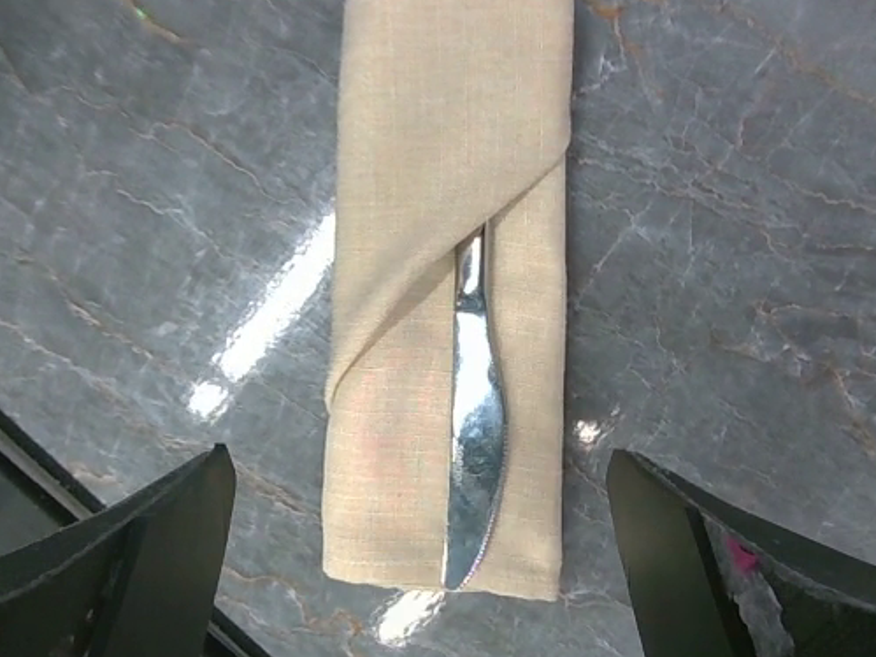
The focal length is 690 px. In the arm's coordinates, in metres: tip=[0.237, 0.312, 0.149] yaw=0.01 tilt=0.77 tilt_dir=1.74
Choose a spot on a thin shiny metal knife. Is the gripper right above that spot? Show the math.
Thin shiny metal knife: pixel (476, 380)
Going straight down, the gripper lands at: (469, 396)
Gap right in the picture ≈ 0.003 m
Gap up in the picture ≈ 0.006 m
Picture right, in the arm's axes = (cos(yaw), sin(yaw)) = (cos(0.01), sin(0.01)) = (1.000, 0.010)
Picture up, in the arm's axes = (-sin(yaw), cos(yaw)) = (-0.010, 1.000)
Move = gap right × picture right + gap up × picture up = 0.003 × (1.000, 0.010) + 0.006 × (-0.010, 1.000) = (0.003, 0.006) m
Target = tip + move = (0.237, 0.312) + (0.003, 0.006) = (0.240, 0.318) m
Distance to move = √(0.003² + 0.006²) = 0.007 m
Lined up (within 0.02 m)? 0.007 < 0.02, so yes
